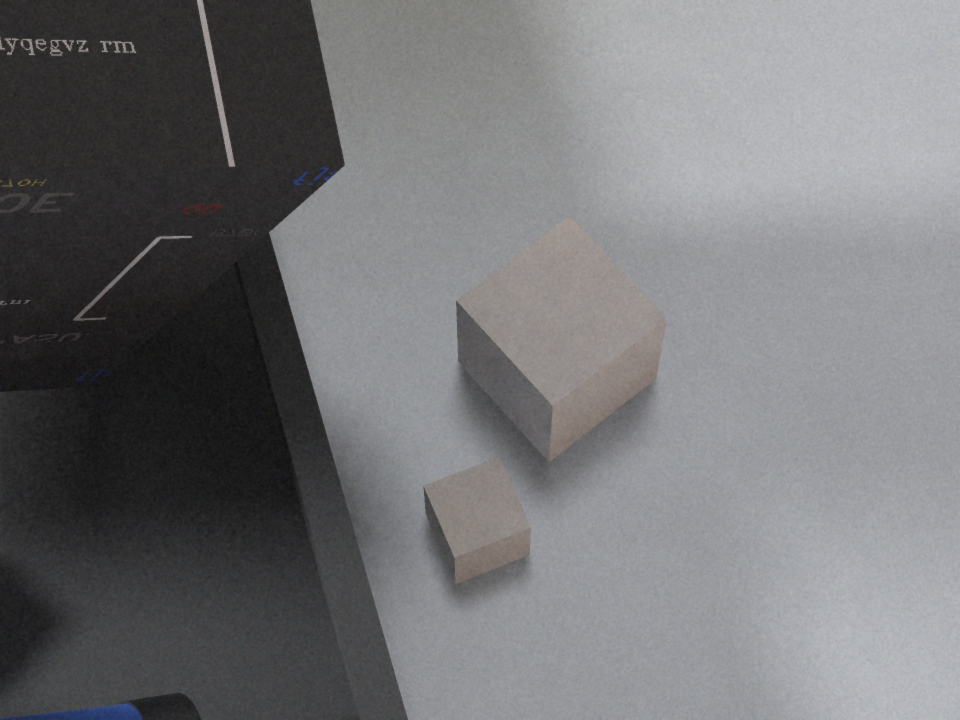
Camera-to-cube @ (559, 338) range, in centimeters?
68.4 centimeters.
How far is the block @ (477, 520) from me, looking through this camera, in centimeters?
68.2 centimeters.
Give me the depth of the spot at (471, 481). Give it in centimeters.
68.7 centimeters.
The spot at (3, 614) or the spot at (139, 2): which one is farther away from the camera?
The spot at (3, 614).
